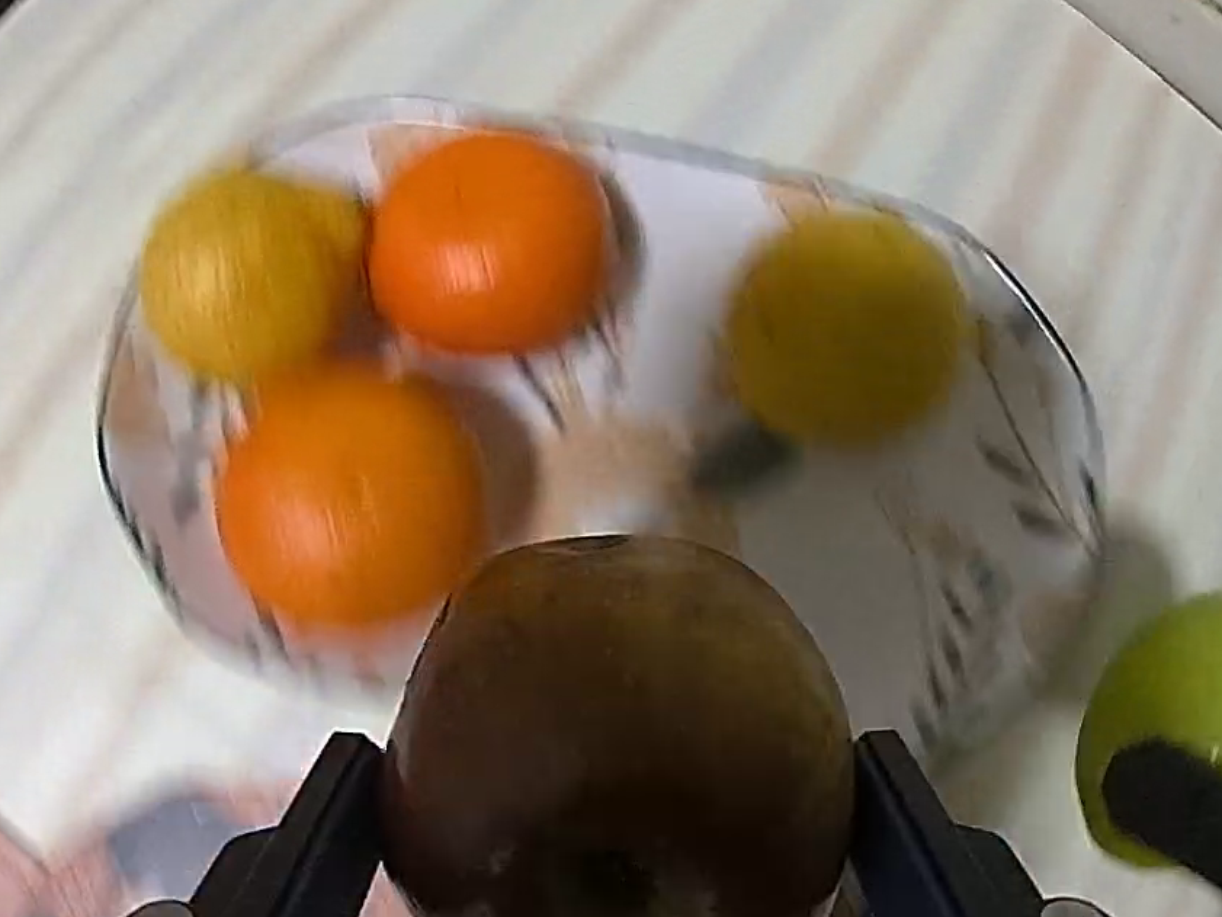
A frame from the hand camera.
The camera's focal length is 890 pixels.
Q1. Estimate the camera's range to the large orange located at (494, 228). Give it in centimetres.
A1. 19.7 cm

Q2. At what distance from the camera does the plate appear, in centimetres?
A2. 24.4 cm

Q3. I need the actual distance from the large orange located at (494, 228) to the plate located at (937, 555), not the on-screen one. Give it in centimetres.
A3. 15.1 cm

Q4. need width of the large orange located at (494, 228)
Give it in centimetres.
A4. 5.8 cm

